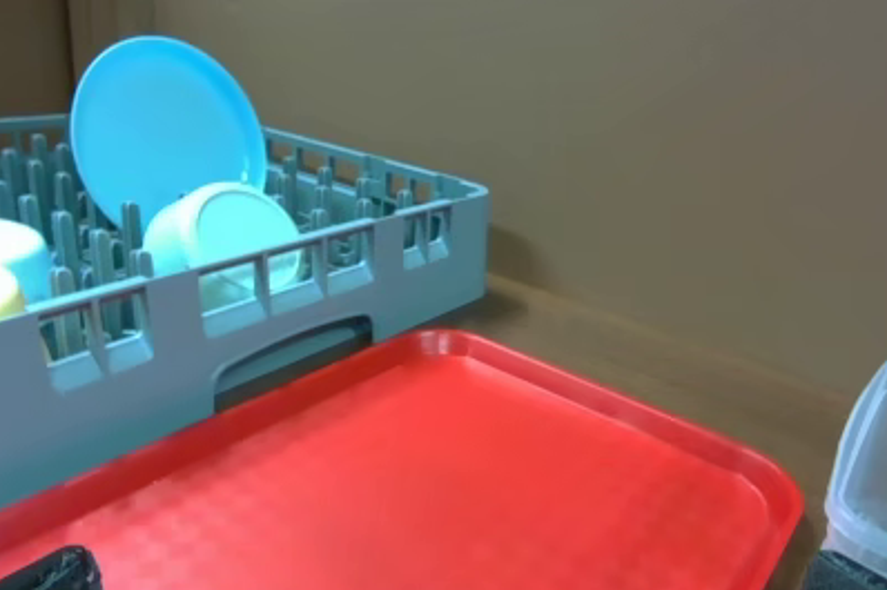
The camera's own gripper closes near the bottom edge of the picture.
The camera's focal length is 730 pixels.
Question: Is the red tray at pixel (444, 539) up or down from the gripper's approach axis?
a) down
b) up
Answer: a) down

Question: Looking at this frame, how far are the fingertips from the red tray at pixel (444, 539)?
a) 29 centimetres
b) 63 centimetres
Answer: a) 29 centimetres

